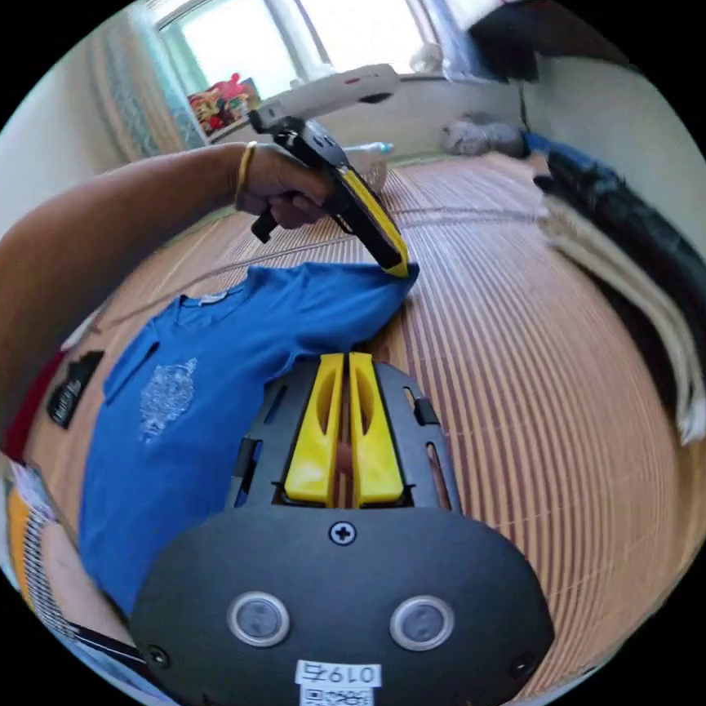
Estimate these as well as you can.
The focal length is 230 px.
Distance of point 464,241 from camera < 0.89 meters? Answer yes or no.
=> Yes
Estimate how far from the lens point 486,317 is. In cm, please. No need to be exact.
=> Close to 31 centimeters.
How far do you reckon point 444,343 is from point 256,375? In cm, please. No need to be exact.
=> Looks like 28 centimeters.
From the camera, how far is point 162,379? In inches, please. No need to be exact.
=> Around 15 inches.
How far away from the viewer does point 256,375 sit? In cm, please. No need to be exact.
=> I'd say 34 centimeters.
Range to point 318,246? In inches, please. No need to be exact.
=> It's about 23 inches away.
